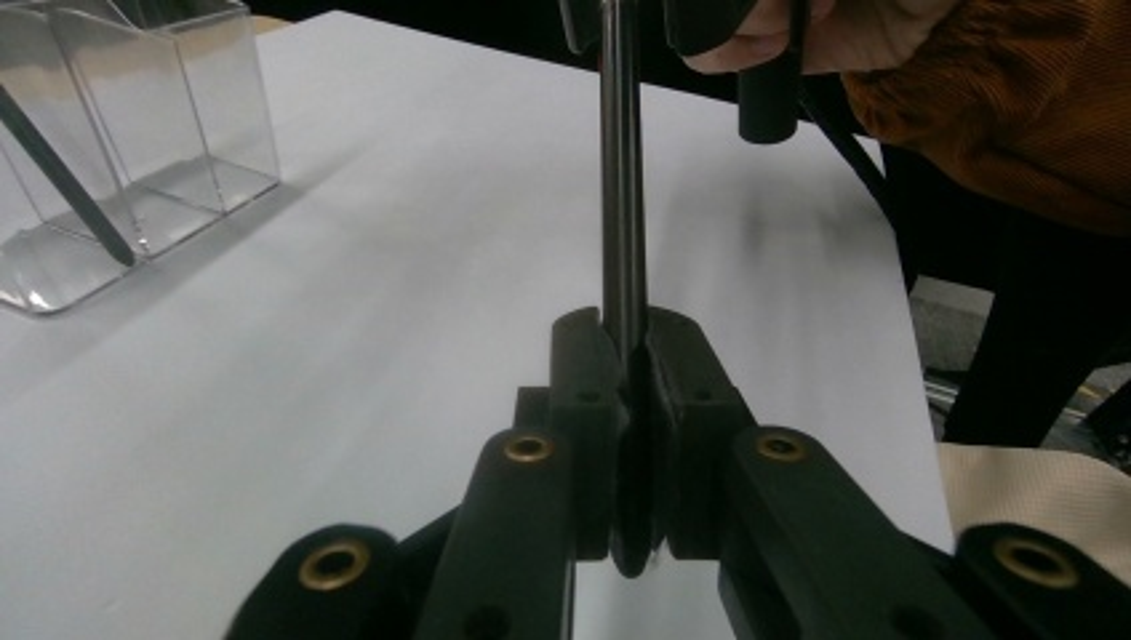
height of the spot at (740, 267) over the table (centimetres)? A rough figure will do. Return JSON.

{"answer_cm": 0}

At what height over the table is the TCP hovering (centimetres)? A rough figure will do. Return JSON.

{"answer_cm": 8}

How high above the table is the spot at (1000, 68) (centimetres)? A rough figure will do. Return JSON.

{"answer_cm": 11}

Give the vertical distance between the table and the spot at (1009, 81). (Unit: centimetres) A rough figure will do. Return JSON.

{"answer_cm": 10}

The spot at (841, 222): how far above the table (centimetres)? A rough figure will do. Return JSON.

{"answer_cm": 0}

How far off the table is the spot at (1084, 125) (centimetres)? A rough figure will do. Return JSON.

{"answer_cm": 9}

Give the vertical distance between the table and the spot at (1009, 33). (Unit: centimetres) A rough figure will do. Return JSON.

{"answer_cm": 12}

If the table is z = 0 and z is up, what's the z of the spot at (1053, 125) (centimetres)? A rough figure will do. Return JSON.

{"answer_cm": 9}

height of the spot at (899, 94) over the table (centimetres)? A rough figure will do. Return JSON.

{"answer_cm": 9}

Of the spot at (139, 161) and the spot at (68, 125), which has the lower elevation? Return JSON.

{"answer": "spot at (139, 161)"}

